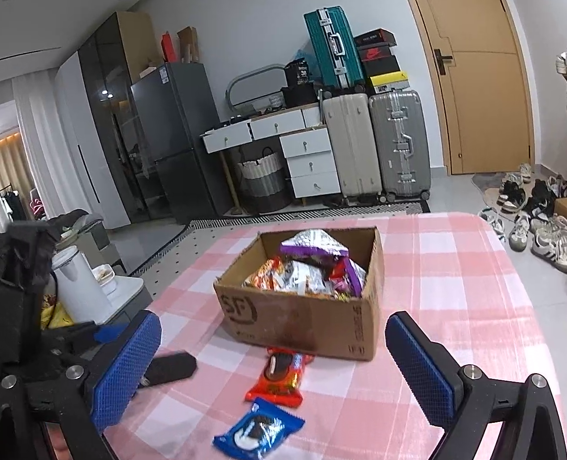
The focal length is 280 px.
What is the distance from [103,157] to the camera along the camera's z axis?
8.220ft

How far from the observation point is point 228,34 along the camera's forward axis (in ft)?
6.520

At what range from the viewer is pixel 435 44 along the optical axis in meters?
1.573

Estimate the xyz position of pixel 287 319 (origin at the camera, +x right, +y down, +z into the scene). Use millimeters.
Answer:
(5, 100, 297)

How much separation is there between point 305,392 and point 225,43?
2.641 m

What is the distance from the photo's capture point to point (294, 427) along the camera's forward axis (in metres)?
0.223

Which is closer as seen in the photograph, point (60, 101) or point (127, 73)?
point (127, 73)

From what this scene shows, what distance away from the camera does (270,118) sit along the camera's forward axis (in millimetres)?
1833

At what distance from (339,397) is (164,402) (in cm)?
22.5

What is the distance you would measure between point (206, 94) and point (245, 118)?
643 mm

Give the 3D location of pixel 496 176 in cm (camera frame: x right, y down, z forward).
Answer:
(179.5, -46.4, 177.2)

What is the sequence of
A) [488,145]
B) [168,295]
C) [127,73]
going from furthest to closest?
[127,73] → [488,145] → [168,295]

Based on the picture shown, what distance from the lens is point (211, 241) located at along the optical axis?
1.958 m

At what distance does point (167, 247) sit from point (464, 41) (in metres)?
2.994

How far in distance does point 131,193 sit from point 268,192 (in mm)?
1662

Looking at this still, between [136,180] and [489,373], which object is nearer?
[489,373]

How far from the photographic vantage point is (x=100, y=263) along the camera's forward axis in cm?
123.3

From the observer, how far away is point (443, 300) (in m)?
0.335

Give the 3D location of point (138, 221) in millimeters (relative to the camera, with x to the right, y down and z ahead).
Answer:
(-1661, -107, 2860)

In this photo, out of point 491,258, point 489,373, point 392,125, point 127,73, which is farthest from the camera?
point 127,73

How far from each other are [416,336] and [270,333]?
26.5 centimetres

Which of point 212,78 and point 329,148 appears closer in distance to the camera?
point 329,148

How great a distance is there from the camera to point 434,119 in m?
1.877
